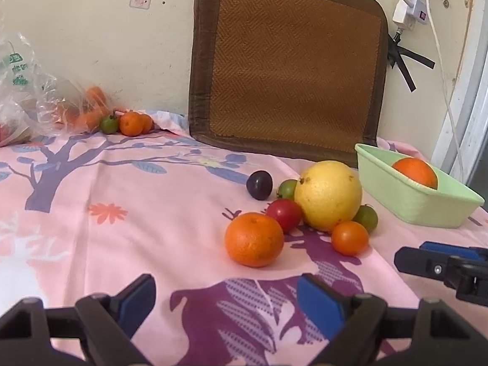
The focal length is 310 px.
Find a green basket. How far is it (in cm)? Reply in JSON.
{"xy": [403, 195], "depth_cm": 33.3}
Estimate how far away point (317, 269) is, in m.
0.228
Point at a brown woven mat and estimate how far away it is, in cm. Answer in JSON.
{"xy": [290, 60], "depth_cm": 50.7}
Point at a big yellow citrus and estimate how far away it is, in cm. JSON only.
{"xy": [327, 195], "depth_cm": 25.2}
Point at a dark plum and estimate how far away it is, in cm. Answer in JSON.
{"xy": [259, 184], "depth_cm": 30.9}
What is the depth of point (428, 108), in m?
0.635
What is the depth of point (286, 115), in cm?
55.0
